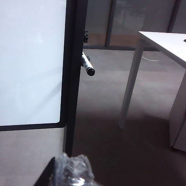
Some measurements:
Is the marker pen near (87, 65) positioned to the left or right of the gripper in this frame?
right
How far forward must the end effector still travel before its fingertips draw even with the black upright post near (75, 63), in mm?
290
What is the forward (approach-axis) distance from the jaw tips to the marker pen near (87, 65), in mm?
261
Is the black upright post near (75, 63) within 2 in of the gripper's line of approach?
nope
